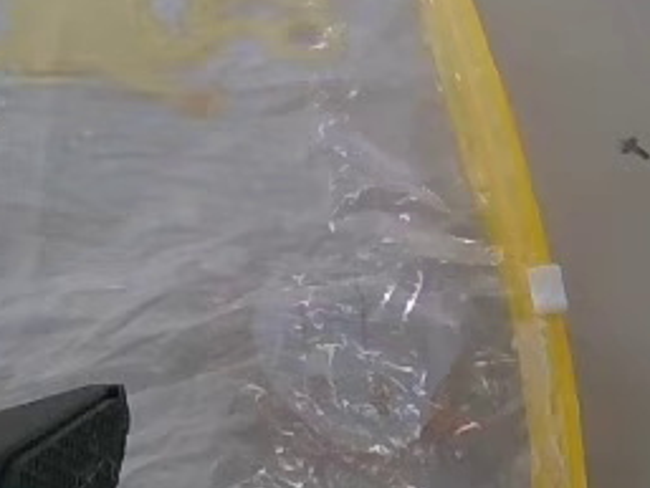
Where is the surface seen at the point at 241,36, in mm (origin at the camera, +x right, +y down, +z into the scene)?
(-21, -51, 258)

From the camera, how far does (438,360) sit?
18.6 cm

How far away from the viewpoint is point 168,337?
187 millimetres

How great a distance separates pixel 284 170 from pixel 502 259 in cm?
5.3

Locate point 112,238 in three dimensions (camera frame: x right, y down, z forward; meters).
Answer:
(-0.043, 0.000, 0.205)

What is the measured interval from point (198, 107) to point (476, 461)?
0.11 meters

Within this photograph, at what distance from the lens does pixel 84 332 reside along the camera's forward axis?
7.37 inches

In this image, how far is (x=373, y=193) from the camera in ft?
0.71

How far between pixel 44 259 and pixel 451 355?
3.23 inches

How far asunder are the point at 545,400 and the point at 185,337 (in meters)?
0.07

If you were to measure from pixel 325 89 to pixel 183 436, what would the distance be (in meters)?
0.10

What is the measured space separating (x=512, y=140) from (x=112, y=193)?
0.288 feet

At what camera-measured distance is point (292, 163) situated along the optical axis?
224 millimetres

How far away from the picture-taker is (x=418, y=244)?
0.681 feet

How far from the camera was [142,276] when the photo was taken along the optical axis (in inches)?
7.79

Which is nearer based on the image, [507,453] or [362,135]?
[507,453]

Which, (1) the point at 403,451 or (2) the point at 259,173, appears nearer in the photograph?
(1) the point at 403,451

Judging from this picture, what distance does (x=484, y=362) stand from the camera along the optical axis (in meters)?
0.19

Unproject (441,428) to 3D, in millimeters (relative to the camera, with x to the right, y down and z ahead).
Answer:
(21, 33, 176)

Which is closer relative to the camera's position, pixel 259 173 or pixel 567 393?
pixel 567 393

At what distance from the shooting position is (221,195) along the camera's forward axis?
216 mm
